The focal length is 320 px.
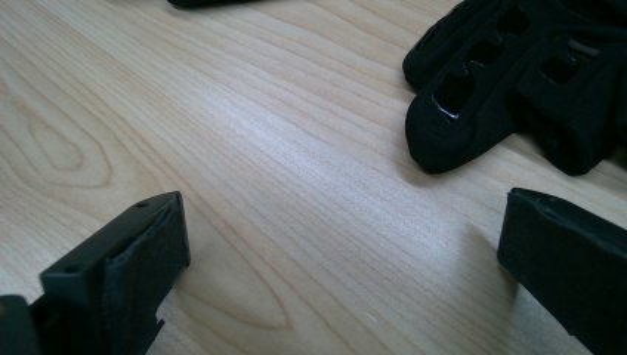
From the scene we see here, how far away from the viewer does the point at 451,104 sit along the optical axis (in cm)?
10.3

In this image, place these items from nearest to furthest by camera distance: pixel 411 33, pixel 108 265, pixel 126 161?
pixel 108 265, pixel 126 161, pixel 411 33

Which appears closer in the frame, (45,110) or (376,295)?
(376,295)

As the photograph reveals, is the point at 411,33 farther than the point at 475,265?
Yes

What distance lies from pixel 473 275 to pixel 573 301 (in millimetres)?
30

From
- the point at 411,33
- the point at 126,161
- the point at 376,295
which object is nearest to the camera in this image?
the point at 376,295

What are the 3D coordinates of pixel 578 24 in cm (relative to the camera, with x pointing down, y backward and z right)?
(-5.8, -12.2, 10.1)

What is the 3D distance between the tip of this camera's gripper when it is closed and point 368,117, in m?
0.032

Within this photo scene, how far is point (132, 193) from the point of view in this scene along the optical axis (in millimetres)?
105

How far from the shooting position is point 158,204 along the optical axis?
0.234ft

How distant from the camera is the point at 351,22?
0.144 meters

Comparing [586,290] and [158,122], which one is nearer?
[586,290]

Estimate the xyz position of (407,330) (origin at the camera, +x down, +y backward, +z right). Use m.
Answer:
(0.042, -0.087, 0.026)

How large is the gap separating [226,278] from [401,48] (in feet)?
0.373

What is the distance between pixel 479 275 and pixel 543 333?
2.1 centimetres

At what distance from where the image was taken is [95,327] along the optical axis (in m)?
0.050

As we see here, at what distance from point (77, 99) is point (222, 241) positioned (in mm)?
85

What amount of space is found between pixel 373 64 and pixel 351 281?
3.43 inches

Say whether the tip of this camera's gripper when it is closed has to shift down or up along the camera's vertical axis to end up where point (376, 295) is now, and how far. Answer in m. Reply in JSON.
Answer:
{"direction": "down", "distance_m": 0.027}

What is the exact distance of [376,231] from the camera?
99 mm

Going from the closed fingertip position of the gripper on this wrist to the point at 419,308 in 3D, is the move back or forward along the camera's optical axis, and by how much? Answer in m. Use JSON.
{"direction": "back", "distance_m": 0.023}

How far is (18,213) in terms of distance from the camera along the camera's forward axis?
102mm

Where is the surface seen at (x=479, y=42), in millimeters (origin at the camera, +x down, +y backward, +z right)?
(-48, -113, 59)

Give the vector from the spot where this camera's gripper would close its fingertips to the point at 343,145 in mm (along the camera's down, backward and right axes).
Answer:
(-18, -1, 2)

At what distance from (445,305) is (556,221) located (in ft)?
0.126

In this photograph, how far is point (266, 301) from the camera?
0.090 meters

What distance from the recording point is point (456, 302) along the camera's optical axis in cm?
9.0
